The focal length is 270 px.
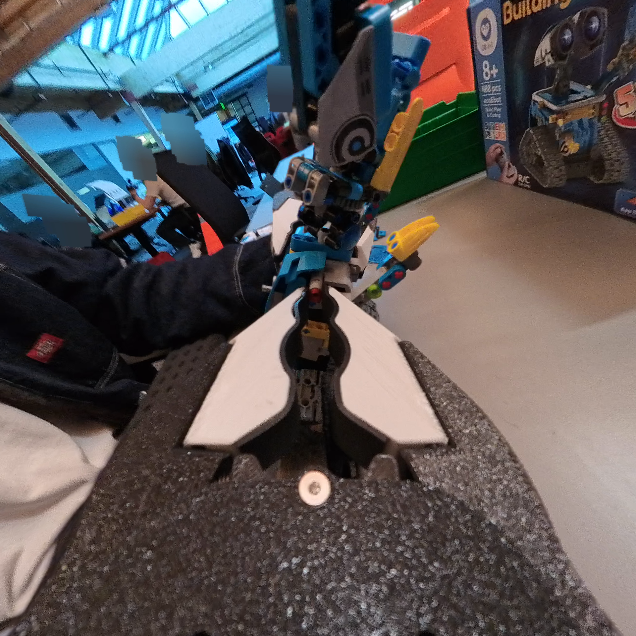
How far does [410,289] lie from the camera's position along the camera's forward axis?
334mm

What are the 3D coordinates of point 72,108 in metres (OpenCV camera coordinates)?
(-4.499, -3.836, 4.894)

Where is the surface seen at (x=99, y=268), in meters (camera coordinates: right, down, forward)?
(-0.324, -0.073, 0.395)

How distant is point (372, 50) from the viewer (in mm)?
91

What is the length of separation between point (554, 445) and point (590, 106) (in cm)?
32.3

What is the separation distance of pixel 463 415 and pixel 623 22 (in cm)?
35.7

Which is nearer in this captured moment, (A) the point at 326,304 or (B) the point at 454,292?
(A) the point at 326,304

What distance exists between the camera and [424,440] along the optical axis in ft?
0.210

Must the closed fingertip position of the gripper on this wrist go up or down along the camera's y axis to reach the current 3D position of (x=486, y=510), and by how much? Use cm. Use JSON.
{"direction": "down", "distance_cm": 5.2}

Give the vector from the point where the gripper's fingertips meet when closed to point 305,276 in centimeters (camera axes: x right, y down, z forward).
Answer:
(-0.6, -0.9, 0.3)

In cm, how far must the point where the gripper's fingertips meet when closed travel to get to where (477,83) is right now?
45.7

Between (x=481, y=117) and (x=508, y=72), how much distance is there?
0.276ft

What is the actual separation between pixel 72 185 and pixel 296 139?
6.640m

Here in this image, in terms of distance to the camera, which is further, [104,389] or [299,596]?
[104,389]

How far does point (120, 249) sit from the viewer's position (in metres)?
3.791

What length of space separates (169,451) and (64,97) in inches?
295.29

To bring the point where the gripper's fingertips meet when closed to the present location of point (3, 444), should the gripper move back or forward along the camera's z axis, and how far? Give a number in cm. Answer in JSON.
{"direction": "forward", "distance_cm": 12.5}

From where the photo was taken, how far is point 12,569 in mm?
257

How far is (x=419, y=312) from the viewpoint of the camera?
30.0cm

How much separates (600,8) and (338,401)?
0.387m

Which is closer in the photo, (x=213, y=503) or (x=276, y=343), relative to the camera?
(x=213, y=503)

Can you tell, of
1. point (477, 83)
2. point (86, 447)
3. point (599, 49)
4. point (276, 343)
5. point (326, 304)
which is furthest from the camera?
point (477, 83)

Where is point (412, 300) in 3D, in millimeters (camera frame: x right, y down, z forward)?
(113, -21, 320)

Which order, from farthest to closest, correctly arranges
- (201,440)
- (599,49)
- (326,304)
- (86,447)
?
(86,447)
(599,49)
(326,304)
(201,440)

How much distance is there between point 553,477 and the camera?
161 mm

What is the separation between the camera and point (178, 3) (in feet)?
15.020

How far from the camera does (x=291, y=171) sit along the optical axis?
0.137 m
